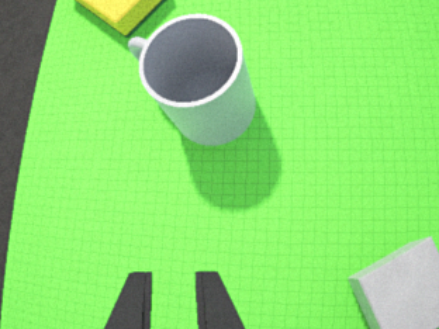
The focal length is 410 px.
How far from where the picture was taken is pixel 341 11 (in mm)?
383

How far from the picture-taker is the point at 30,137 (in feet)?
1.358

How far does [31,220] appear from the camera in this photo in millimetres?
387

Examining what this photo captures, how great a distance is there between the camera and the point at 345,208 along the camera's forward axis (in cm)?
33.6

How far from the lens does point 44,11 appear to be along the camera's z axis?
1.301 m

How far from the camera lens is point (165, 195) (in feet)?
1.208

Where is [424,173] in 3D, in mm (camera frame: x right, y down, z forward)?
(181, 9, 330)

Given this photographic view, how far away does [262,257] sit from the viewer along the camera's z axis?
0.339 meters

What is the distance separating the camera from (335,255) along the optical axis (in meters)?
0.328

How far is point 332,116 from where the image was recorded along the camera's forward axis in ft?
1.176
